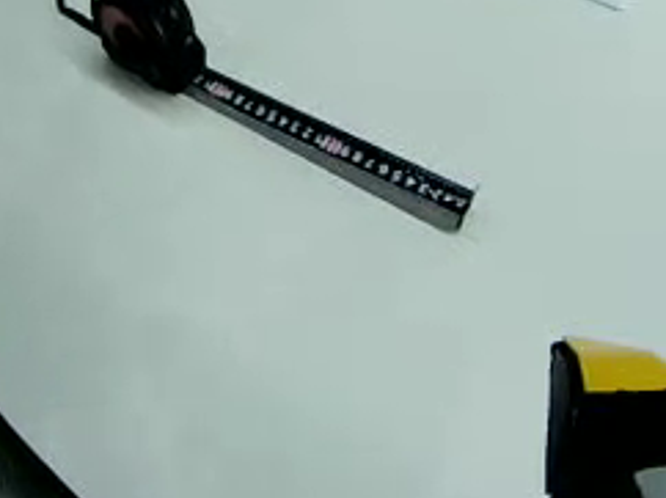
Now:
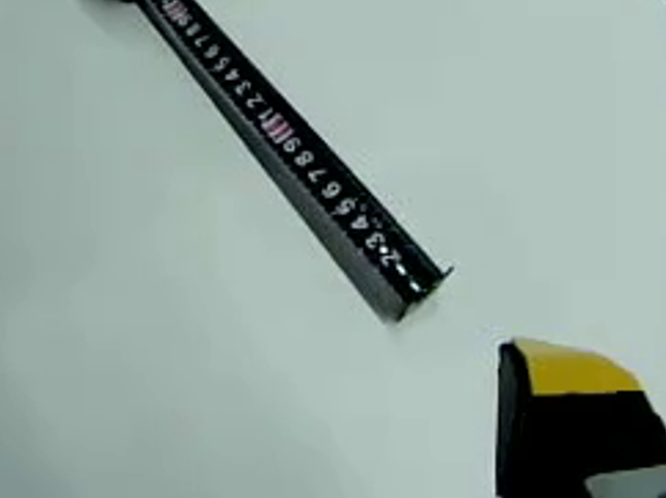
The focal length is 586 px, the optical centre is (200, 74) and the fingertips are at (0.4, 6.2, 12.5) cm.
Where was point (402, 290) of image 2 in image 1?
[455, 209]
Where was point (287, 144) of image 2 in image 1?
[342, 152]
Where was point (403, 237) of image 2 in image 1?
[439, 180]
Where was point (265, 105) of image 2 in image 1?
[316, 132]
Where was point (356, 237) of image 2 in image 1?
[413, 191]
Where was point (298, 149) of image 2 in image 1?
[351, 152]
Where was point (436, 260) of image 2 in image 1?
[464, 184]
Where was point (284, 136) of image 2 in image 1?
[338, 147]
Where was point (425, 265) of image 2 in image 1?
[460, 190]
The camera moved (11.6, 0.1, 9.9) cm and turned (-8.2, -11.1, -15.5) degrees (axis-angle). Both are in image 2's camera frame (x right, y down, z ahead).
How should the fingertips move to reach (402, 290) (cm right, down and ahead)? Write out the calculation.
Same point in image 1: (455, 209)
Lens distortion: too large to triangulate
Depth by eye: about 20.6 cm
Right of the camera: about 7.8 cm
Down from the camera: about 8.3 cm
From the fingertips = (right, down, depth) - fingertips = (7.8, 8.3, 20.6) - (0.4, 6.2, 12.5) = (7.4, 2.1, 8.1) cm
Between the fingers? no
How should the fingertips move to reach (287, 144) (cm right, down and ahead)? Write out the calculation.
Same point in image 1: (342, 152)
Lens distortion: small
Corrected for the turn = (342, 152) rotated by (8.2, 11.1, 15.5) degrees = (449, 123)
Disparity in x = 449 - 287 = 162 px
Pixels from centre = 449 - 200 = 249 px
Depth = (focal length * move right - pixels from centre * move ahead) / disparity = (586 * 11.6 - 249 * 9.9) / 162 = (6797.6 - 2465.1) / 162 = 4332.5 / 162 = 26.7 cm
Right of the camera = (x - centre x) * depth / focal length = (287 - 200) * 26.7 / 586 = 4.0 cm
Down from the camera = (y - centre y) * depth / focal length = (144 - 74) * 26.7 / 586 = 3.2 cm
From the fingertips = (right, down, depth) - fingertips = (4.0, 3.2, 26.7) - (0.4, 6.2, 12.5) = (3.6, -3.0, 14.2) cm
Between the fingers? no
